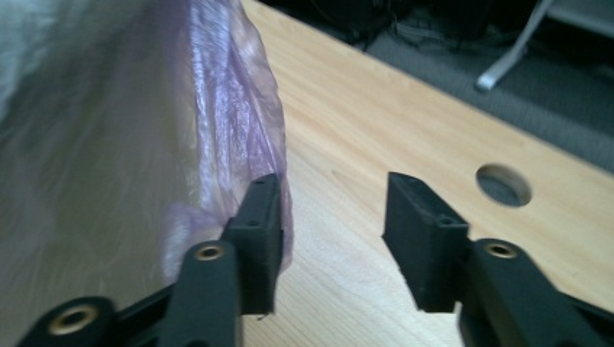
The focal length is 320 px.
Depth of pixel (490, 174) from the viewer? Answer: about 0.298 metres
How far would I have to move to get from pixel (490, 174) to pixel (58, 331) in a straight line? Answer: about 0.329 metres
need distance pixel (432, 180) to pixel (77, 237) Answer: about 0.286 metres
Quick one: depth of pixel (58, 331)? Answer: about 0.049 metres
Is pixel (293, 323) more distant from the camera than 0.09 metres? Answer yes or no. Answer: yes
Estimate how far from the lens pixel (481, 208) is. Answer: about 0.270 metres
